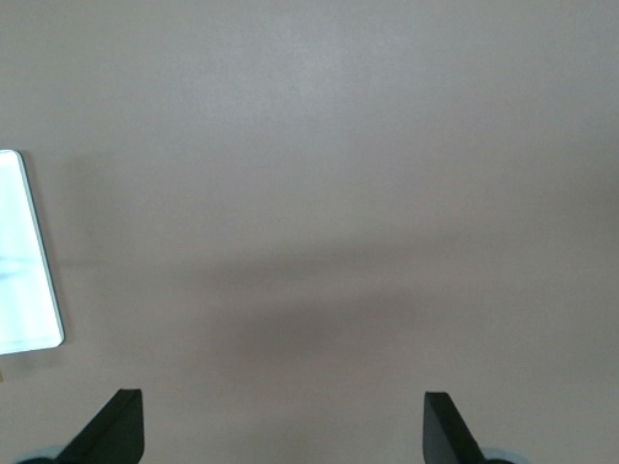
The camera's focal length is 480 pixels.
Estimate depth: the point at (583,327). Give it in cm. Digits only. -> 58.2
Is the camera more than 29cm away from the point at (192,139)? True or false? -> true
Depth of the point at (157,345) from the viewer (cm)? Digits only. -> 59.2
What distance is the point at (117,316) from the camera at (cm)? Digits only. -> 58.5
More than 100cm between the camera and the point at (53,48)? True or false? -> false
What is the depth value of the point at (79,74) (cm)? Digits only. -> 53.0
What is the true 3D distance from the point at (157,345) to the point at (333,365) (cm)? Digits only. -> 21.8
